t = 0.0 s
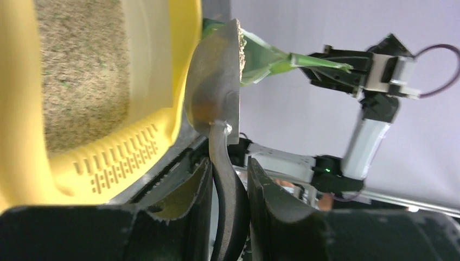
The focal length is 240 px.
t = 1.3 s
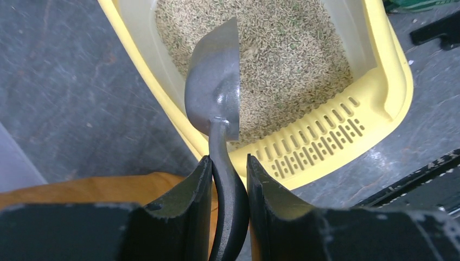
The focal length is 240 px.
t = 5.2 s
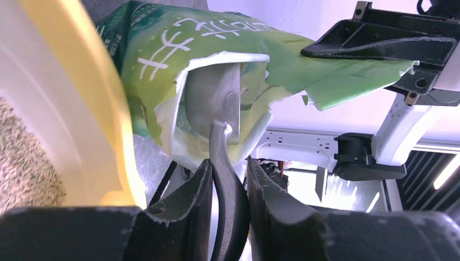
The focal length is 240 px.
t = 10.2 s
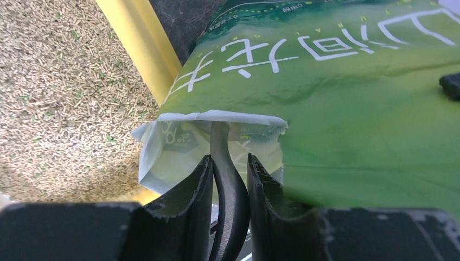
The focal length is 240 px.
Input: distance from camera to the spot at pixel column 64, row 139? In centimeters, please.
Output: 27.9
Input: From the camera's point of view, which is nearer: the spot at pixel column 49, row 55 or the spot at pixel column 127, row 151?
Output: spot at pixel column 49, row 55
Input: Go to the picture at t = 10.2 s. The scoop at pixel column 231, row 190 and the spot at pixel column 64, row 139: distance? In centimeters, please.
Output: 26.3
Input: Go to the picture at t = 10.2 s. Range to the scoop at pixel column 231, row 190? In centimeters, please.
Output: 11.3
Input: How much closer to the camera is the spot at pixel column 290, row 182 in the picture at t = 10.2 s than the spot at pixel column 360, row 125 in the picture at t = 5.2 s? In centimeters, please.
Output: 73.1
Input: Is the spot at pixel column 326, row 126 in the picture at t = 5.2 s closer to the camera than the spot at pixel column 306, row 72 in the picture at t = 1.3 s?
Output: No
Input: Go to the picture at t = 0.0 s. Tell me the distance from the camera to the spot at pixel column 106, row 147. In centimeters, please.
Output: 28.8
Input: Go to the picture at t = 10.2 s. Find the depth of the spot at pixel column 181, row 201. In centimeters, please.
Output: 8.0
